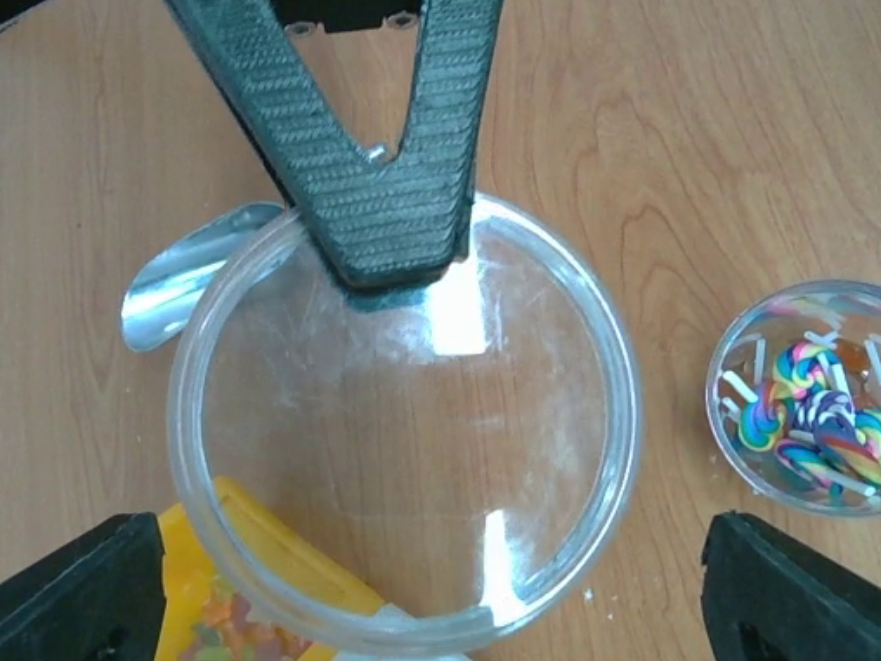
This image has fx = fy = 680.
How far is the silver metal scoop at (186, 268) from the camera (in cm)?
38.0
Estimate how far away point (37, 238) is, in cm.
53.5
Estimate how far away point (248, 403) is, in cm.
9.1
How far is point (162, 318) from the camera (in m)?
0.38
